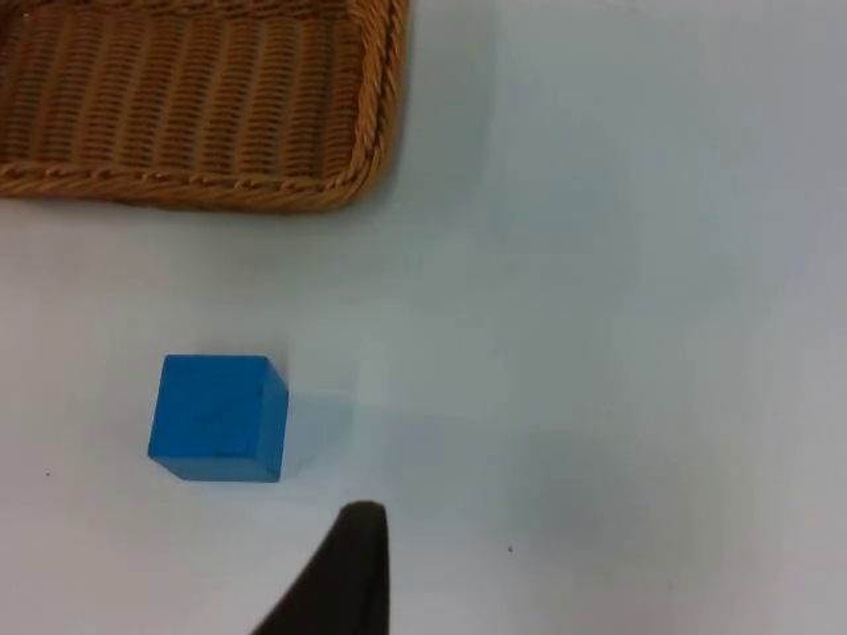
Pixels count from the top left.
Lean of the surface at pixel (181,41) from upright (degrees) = 88
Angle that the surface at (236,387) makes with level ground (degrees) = 1
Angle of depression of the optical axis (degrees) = 65
